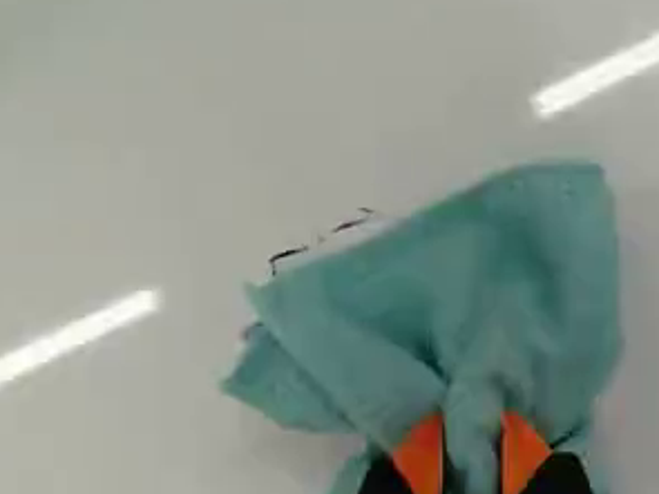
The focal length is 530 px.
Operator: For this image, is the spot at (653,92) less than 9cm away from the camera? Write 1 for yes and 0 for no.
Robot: 0
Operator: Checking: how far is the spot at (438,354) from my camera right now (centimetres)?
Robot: 14.0
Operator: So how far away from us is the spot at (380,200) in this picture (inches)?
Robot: 10.1
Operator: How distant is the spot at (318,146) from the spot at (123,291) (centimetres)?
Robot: 11.8
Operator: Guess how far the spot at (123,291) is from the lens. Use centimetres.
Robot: 29.0
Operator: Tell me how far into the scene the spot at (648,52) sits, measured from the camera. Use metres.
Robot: 0.229
